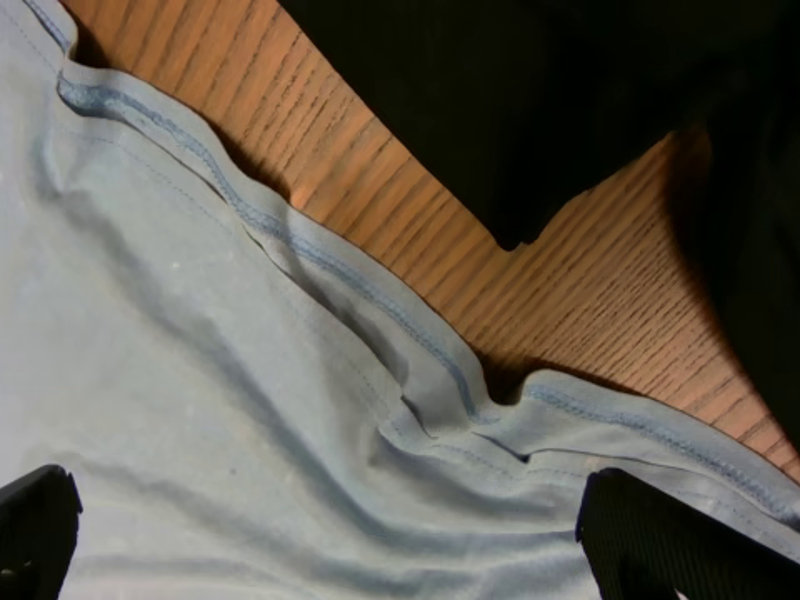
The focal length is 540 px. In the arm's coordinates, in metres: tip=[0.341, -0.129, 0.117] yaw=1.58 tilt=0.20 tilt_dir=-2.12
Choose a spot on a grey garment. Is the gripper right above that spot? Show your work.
Grey garment: pixel (84, 309)
Going straight down, the gripper lands at: (385, 289)
Error right in the picture ≈ -0.133 m
Error up in the picture ≈ -0.018 m
Picture right, in the arm's axes = (cos(yaw), sin(yaw)) = (cos(1.58), sin(1.58)) = (-0.009, 1.000)
Picture up, in the arm's axes = (-sin(yaw), cos(yaw)) = (-1.000, -0.009)
Move = error right · picture right + error up · picture up = -0.133 · (-0.009, 1.000) + (-0.018) · (-1.000, -0.009) = (0.019, -0.133) m
New position = tip + move = (0.341, -0.129) + (0.019, -0.133) = (0.360, -0.262) m
Distance to move = √(0.019² + (-0.133)²) = 0.134 m
Lined up (within 0.02 m)? 0.134 ≥ 0.02, so no
